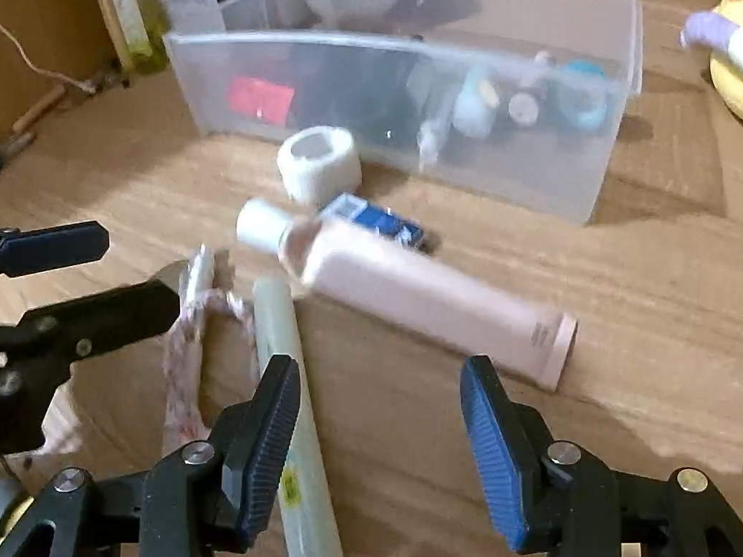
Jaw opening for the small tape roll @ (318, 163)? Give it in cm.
3.7 centimeters
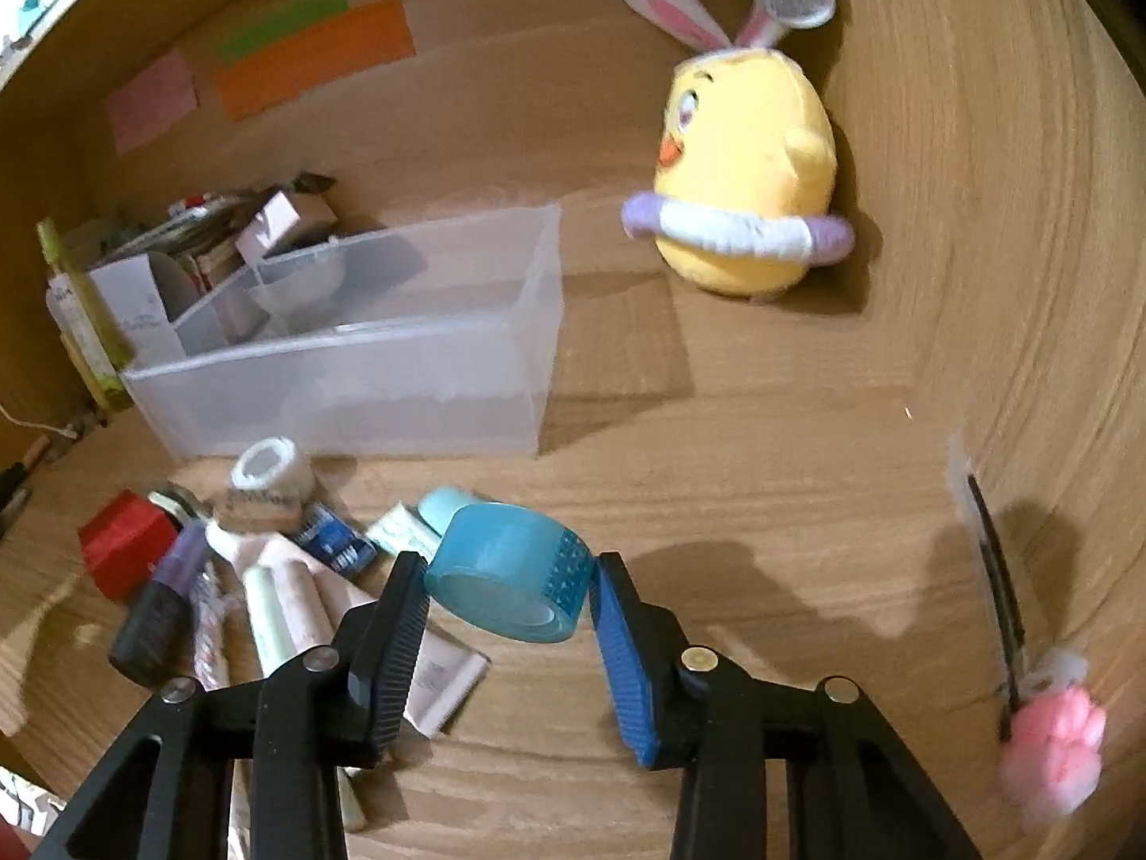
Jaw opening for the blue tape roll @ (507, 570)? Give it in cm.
3.5 centimeters
